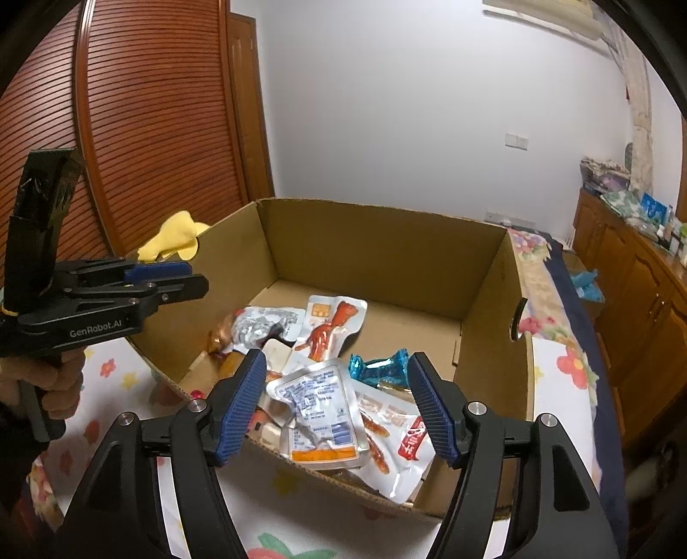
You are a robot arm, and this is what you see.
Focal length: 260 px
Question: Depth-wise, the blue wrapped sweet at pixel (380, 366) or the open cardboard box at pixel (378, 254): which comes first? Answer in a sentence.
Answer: For the blue wrapped sweet at pixel (380, 366) versus the open cardboard box at pixel (378, 254), closer to the camera is the blue wrapped sweet.

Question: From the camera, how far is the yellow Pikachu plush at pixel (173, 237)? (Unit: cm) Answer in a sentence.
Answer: The depth of the yellow Pikachu plush at pixel (173, 237) is 62.9 cm.

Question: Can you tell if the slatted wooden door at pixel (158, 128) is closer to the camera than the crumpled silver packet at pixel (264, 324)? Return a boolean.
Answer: False

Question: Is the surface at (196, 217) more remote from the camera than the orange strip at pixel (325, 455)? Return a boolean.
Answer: True

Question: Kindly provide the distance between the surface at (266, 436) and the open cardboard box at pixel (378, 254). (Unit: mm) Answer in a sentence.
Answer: Taking depth into account, the surface at (266, 436) and the open cardboard box at pixel (378, 254) are 216 mm apart.

